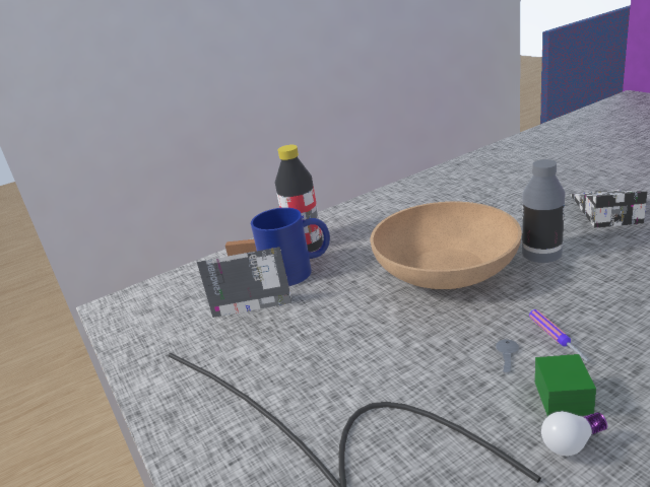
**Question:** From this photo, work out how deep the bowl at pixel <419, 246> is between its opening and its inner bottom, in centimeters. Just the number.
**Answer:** 5.6

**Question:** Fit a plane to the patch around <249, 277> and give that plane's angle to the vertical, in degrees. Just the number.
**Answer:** 0

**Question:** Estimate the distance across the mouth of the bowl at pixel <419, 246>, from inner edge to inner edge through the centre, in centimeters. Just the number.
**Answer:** 19.7

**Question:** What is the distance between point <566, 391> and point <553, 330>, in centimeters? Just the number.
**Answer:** 12.5

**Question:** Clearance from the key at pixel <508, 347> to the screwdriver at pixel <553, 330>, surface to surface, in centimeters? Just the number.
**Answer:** 3.9

